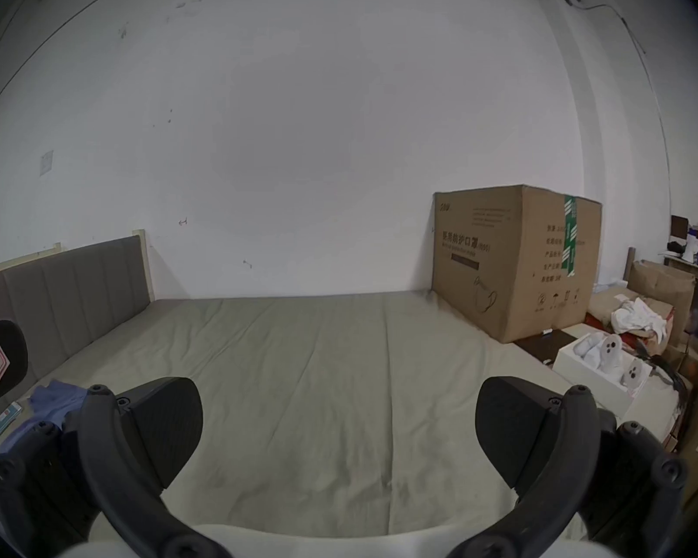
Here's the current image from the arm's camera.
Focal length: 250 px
Query: Estimate the real-world distance between the point at (322, 395) and the point at (445, 301). Tell me briefly.
Result: Roughly 30.5 inches.
Query: Estimate the real-world distance between the point at (380, 110) and the point at (347, 195). Tell me briefly.
Result: Roughly 18.0 inches.
Query: Estimate the real-world distance between the point at (218, 382) and the point at (526, 305). Tell me briefly.
Result: Roughly 36.6 inches.
Query: Which one is farther, camera-wise: the point at (347, 195) or the point at (322, 395)? Tell me briefly.
Result: Probably the point at (347, 195).
Query: Let me know the depth of the point at (526, 305). Tell me briefly.
Result: Somewhere near 26.6 inches.
Query: In this picture, how far from the camera is the point at (445, 301)? Tell me briefly.
Result: Approximately 42.9 inches.
